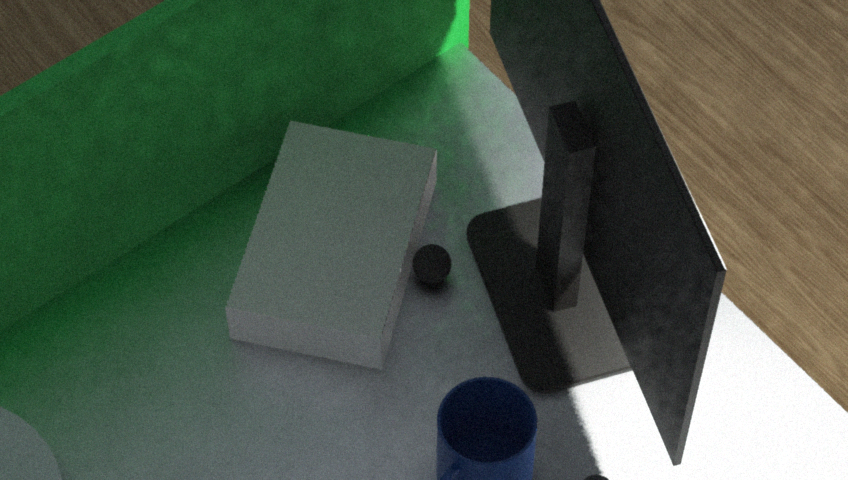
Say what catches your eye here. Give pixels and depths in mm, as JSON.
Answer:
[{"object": "ball", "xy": [431, 263], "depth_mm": 1973}]

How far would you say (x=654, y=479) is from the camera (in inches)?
74.01

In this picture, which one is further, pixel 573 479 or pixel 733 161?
pixel 733 161

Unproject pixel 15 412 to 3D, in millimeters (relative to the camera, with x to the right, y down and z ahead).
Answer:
(-400, 169, 1922)

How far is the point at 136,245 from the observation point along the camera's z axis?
2.03m

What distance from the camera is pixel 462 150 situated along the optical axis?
2096 millimetres

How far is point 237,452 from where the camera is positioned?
1897 millimetres

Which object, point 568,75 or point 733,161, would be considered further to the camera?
point 733,161

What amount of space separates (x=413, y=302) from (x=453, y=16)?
33.9cm

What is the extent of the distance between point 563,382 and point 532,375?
31mm

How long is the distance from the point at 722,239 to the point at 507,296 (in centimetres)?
89.3

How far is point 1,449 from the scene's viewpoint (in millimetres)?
1888

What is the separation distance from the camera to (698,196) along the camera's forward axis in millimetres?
2847

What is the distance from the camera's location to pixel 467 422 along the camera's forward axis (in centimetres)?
188.1

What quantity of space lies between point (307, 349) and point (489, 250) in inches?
8.55

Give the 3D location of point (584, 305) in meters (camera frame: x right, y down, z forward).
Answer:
(0.161, 0.066, 1.976)

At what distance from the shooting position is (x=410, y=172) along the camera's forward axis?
2.01m
